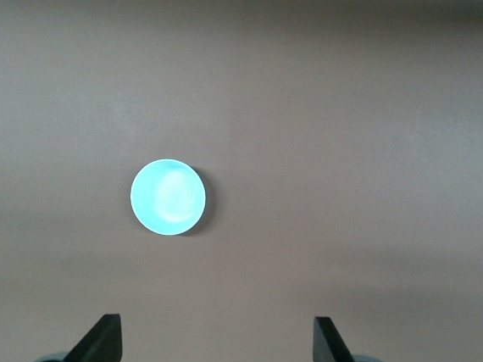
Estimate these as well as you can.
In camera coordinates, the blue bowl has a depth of 21.9 in.
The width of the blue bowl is 4.7 in.
